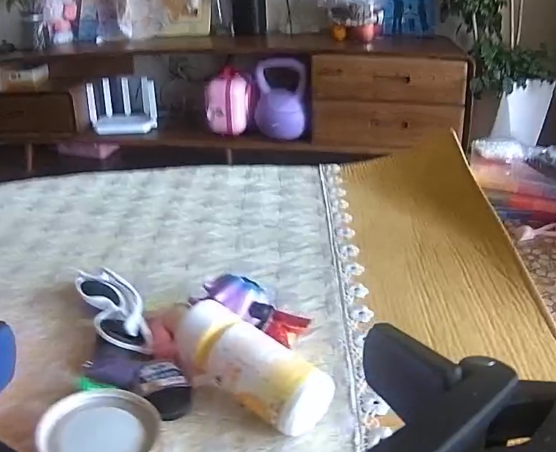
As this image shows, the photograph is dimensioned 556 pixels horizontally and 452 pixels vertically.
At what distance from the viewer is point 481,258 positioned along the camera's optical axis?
52.9 centimetres

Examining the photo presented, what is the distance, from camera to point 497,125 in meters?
1.641

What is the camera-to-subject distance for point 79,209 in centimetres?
62.2

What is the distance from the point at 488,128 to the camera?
1.672m

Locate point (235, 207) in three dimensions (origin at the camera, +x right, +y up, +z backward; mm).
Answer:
(-49, 21, -629)

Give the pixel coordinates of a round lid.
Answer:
(96, 433)

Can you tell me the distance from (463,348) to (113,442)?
0.883ft

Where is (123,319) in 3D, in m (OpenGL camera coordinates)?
(-0.123, -0.077, -0.428)

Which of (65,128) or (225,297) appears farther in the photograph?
(65,128)

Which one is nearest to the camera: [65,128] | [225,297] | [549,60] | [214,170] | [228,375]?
[228,375]

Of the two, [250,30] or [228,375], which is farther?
[250,30]

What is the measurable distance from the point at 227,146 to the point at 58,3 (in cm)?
90.9

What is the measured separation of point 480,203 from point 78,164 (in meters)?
1.783

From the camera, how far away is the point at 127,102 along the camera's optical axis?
6.420ft

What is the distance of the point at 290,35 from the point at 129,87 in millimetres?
624

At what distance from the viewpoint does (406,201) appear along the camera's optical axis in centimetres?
64.0

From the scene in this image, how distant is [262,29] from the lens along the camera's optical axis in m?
1.887

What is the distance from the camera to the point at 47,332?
41.9 cm

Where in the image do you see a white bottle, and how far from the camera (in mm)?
[248, 367], 331 mm
